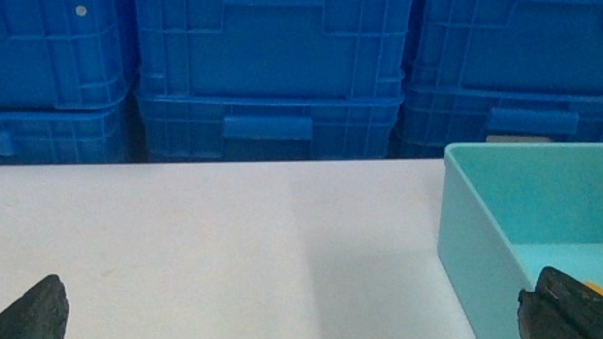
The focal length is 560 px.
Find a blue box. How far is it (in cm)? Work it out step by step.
Position in the image: (188, 129)
Edges: (145, 127), (390, 131)
Size in the image = sqrt((390 - 145)^2 + (131 - 127)^2) = 245 px
True size: about 29.1 cm
Depth = focal length * true size / size in the image = 560 * 29.1 / 245 = 66.5 cm
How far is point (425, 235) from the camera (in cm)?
50.5
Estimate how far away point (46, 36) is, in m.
0.560
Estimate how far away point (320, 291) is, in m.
0.446
